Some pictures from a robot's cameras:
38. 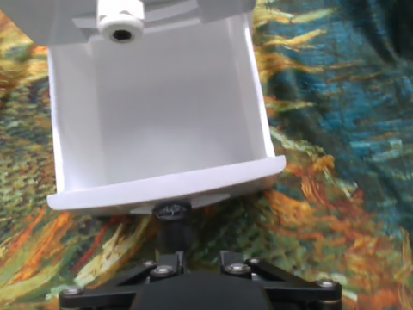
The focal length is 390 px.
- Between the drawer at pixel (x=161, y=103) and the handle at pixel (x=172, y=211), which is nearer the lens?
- The handle
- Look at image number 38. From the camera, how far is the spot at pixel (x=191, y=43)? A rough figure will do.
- Around 39 cm
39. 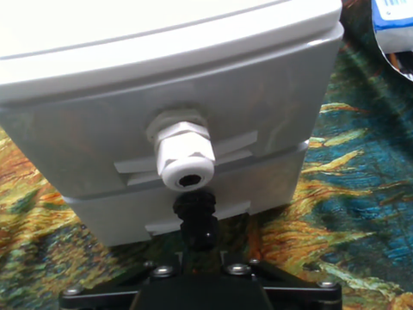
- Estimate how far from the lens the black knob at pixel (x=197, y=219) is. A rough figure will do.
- Around 23 cm
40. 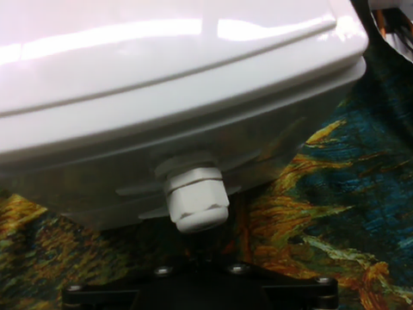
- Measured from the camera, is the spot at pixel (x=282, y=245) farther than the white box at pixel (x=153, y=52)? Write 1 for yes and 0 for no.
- 1
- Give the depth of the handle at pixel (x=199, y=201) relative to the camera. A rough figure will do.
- Around 17 cm
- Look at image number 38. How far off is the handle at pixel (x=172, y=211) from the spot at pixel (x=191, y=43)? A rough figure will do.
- Around 19 cm
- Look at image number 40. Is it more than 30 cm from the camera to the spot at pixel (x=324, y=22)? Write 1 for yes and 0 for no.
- 0
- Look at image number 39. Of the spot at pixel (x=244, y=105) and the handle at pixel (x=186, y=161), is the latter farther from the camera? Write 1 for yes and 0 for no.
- 0
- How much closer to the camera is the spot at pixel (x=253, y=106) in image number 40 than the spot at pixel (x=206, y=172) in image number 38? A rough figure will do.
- 11 cm
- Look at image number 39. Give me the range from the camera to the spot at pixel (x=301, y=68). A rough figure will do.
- Around 19 cm
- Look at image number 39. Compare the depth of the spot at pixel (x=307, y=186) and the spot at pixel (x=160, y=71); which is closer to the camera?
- The spot at pixel (x=160, y=71)
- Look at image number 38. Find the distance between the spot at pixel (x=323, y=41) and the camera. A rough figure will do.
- Around 38 cm
